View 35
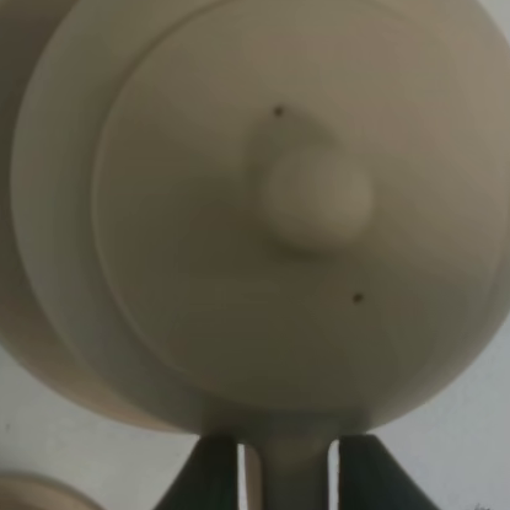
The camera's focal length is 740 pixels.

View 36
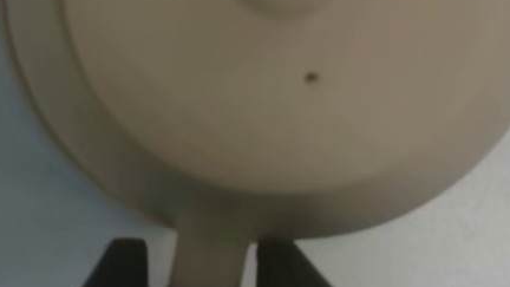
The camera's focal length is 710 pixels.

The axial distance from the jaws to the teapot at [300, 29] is 3.1 cm.
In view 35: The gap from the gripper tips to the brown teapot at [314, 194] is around 4.4 cm.
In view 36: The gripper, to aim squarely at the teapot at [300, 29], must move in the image up.
